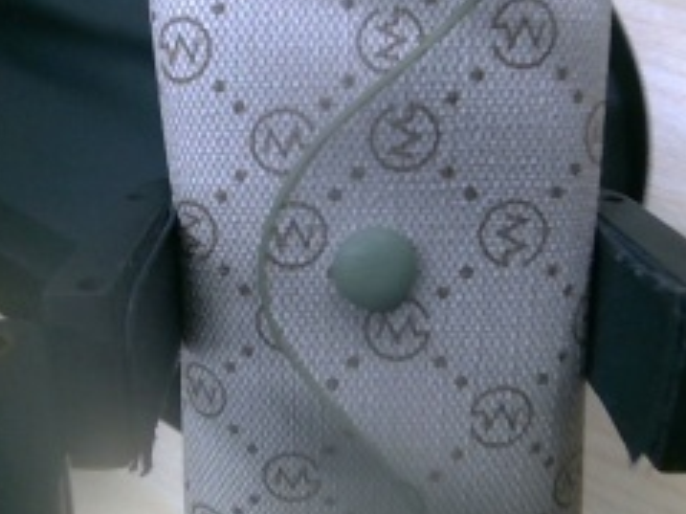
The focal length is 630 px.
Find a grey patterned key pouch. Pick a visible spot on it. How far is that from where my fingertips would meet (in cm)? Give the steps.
Where the fingertips would meet: pixel (361, 219), depth ~ 11.2 cm
Grey patterned key pouch: pixel (383, 61), depth ~ 7.4 cm
Forward = object depth - fingertip depth = 7.4 - 11.2 = -3.8 cm
Right of the fingertips ~ 0.0 cm
Down from the fingertips ~ -2.1 cm
Straight-line distance = sqrt(forward**2 + right**2 + down**2) = sqrt((-3.8)**2 + 0.0**2 + (-2.1)**2) = 4.3 cm
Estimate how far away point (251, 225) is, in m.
0.079
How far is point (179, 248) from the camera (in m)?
0.085
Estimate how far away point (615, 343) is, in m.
0.079
